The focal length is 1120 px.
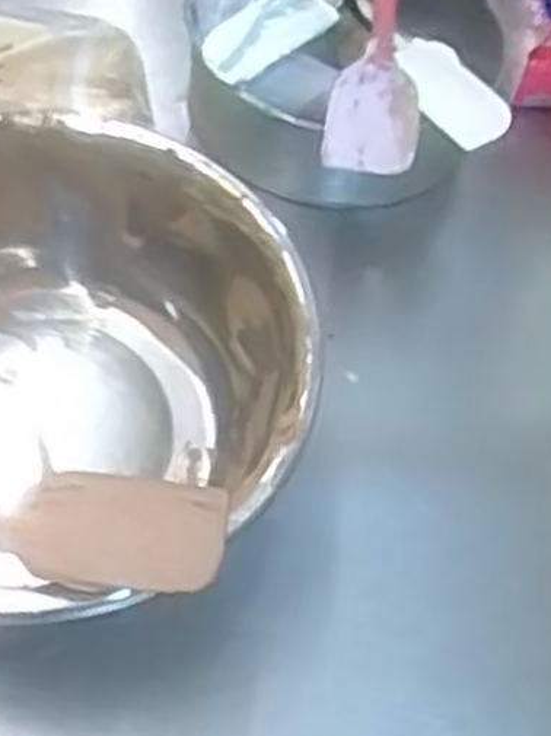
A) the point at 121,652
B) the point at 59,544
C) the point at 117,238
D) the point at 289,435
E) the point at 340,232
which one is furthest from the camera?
the point at 340,232

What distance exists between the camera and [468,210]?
768mm

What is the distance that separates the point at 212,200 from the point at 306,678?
0.247 m

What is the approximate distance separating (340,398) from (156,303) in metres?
0.119

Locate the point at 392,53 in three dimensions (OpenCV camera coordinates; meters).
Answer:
(0.073, -0.197, 0.694)

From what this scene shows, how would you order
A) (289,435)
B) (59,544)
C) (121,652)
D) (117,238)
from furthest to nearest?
(117,238) → (121,652) → (289,435) → (59,544)

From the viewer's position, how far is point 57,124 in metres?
0.595

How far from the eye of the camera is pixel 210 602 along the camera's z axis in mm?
575

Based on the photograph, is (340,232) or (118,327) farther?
(340,232)

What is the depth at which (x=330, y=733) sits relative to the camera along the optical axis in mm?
555

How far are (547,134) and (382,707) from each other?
0.410m

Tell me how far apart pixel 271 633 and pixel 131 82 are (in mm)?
359

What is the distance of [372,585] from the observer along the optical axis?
0.595 meters

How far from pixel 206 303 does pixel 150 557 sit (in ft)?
0.656

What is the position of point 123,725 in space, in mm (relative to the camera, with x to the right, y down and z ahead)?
(-74, 173, 550)

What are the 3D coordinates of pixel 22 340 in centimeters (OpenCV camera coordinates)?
(-14.6, -1.6, 63.9)

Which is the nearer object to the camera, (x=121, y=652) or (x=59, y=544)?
(x=59, y=544)

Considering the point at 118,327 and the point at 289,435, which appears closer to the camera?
the point at 289,435

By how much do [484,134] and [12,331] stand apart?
29.9cm

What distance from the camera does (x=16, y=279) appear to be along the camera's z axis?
642 mm

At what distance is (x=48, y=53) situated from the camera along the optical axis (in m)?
0.689

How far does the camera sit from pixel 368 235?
71.8 cm

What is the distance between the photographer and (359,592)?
0.592 m
